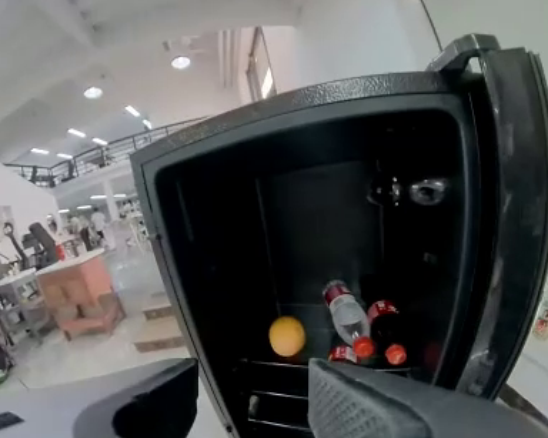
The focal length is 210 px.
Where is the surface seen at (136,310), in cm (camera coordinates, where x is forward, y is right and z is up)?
(200.4, -156.3, -100.7)

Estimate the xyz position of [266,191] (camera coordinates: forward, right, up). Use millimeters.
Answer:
(557, -20, 70)

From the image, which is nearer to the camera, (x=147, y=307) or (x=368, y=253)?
(x=368, y=253)

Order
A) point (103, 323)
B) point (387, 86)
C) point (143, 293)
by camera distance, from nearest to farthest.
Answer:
point (387, 86) < point (103, 323) < point (143, 293)

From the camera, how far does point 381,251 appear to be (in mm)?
490

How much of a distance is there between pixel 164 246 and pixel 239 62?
25.919ft

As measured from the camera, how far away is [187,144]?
0.759ft

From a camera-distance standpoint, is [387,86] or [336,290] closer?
[387,86]

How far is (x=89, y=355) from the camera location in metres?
1.334

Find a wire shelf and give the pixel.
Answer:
(276, 395)

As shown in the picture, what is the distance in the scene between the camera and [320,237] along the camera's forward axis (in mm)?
536

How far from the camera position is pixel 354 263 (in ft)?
1.699

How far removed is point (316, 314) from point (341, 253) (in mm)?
187

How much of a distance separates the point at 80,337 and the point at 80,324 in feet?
0.578

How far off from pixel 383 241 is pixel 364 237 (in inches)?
1.74

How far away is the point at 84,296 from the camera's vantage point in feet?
4.978

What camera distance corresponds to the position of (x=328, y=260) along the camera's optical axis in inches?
21.21

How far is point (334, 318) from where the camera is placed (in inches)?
15.94
